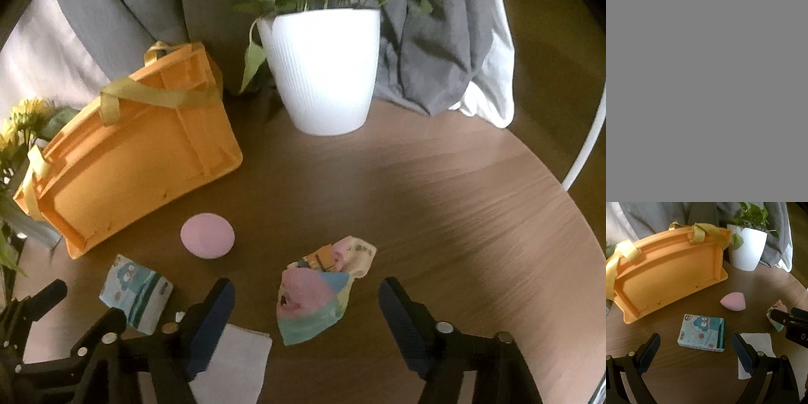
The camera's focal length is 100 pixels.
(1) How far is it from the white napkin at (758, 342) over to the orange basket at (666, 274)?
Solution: 20.8 centimetres
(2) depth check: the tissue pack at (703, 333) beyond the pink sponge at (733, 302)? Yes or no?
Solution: No
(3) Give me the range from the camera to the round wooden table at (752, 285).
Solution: 25.6 centimetres
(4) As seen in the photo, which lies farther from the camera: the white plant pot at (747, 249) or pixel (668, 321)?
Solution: The white plant pot at (747, 249)
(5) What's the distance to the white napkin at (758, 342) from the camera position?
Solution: 14.5 centimetres
